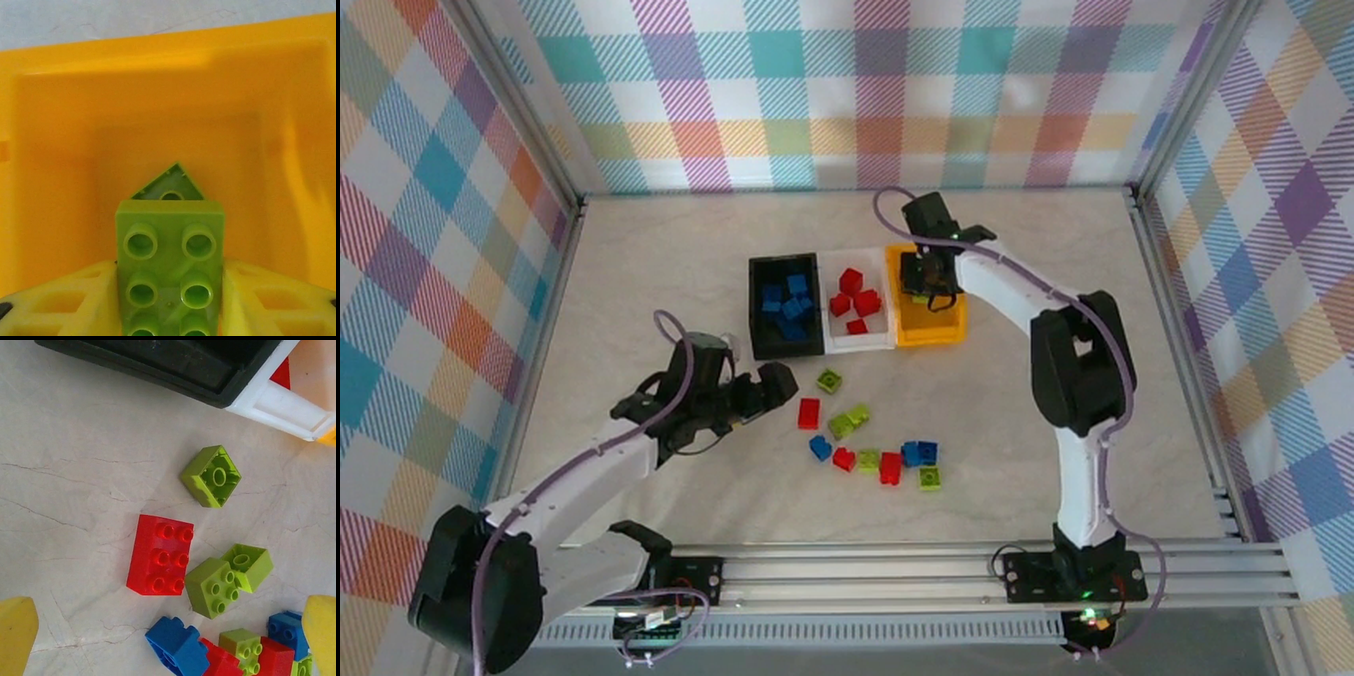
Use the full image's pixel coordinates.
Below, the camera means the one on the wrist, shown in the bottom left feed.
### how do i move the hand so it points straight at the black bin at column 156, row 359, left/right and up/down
left: 6 millimetres; up: 76 millimetres

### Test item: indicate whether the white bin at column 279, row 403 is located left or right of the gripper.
right

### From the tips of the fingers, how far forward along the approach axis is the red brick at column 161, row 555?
73 millimetres

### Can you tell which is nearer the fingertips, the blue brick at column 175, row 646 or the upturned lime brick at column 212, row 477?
the blue brick

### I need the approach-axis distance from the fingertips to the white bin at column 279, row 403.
147 millimetres

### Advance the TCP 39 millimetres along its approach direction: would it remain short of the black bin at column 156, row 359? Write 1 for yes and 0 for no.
1

